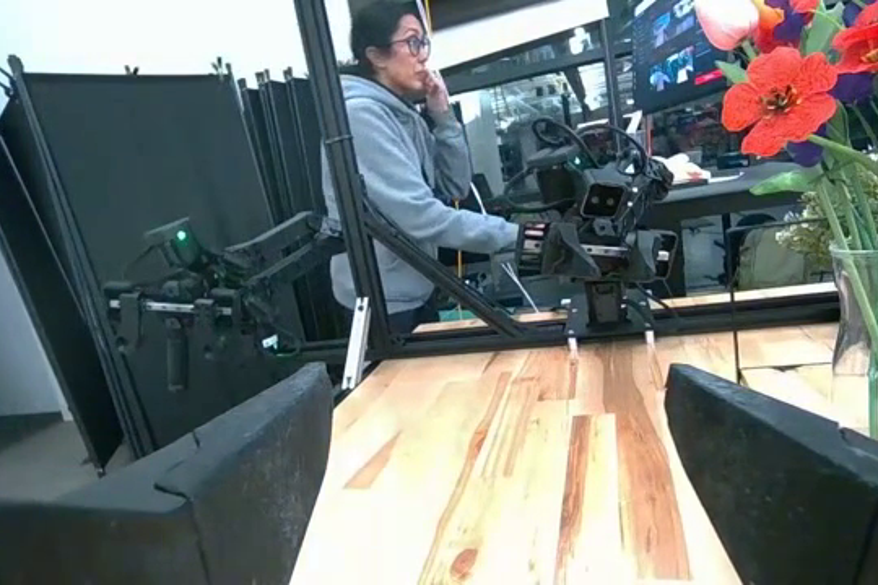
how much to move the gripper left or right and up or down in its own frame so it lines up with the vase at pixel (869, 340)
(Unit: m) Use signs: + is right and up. [0.234, -0.081]
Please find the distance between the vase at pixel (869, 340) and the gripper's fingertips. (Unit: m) 0.311
